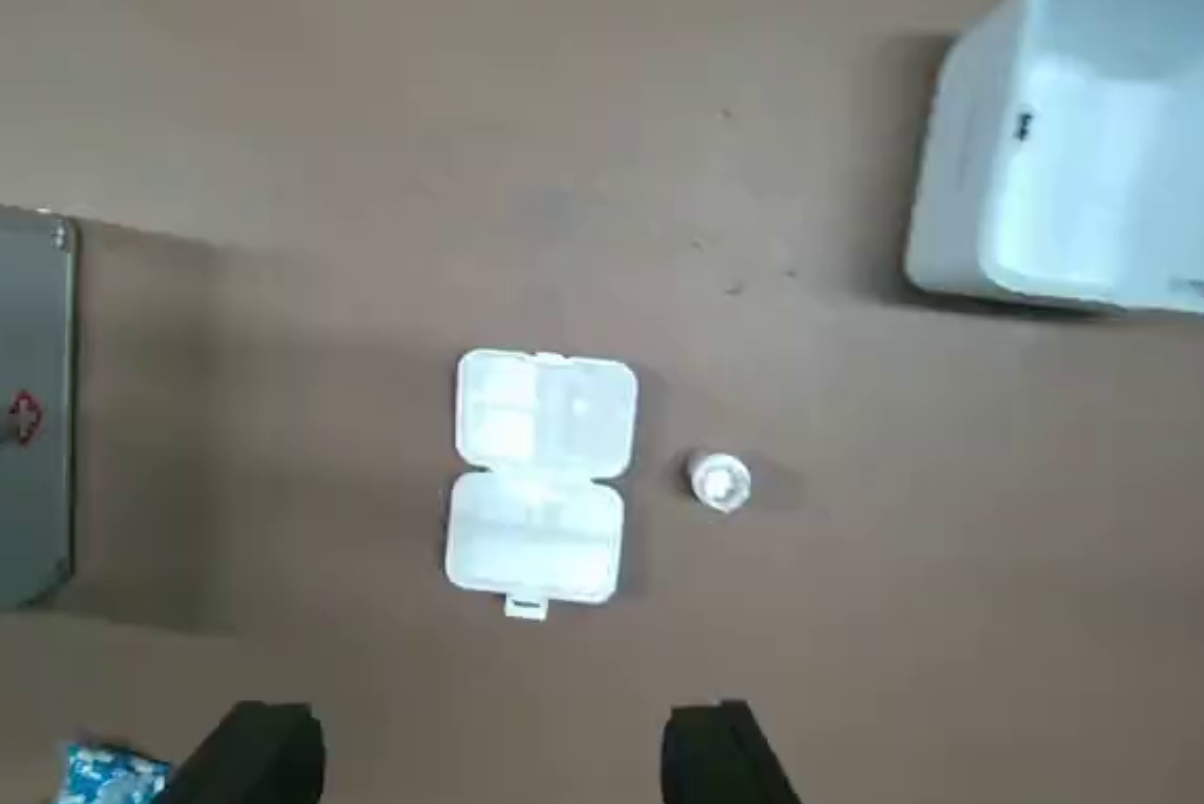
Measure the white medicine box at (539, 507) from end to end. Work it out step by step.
True span ≈ 16.2 cm
Edges: (532, 617), (549, 355)
Apparent span = √((549 − 532)² + (617 − 355)²) = 263 px
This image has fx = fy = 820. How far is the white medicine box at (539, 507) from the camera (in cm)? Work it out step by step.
Distance from the camera = focal length × true span / apparent span = 820 × 16.2 / 263 = 50.5 cm
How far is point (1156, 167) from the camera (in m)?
0.449
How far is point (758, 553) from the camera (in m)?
0.534
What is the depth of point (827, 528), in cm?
52.7
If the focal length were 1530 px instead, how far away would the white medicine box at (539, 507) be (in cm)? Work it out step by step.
Distance from the camera = focal length × true span / apparent span = 1530 × 16.2 / 263 = 94.2 cm
